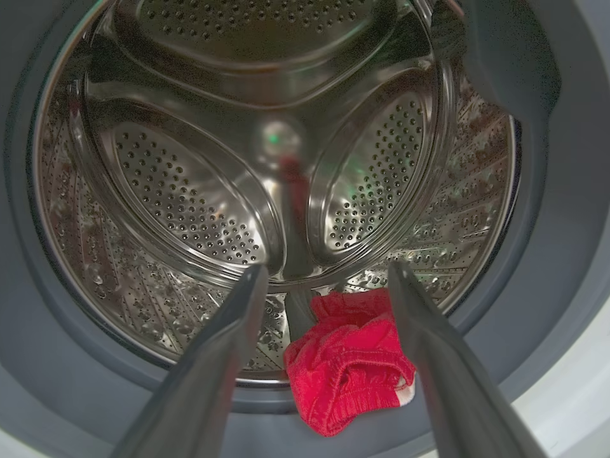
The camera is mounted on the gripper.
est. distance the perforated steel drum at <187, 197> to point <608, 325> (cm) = 50.9
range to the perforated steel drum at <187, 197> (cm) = 49.5
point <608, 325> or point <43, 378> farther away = point <608, 325>
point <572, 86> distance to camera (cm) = 13.3
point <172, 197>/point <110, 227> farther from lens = point <172, 197>
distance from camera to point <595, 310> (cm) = 17.6
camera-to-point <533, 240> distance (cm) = 19.3
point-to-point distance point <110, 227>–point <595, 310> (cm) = 50.7
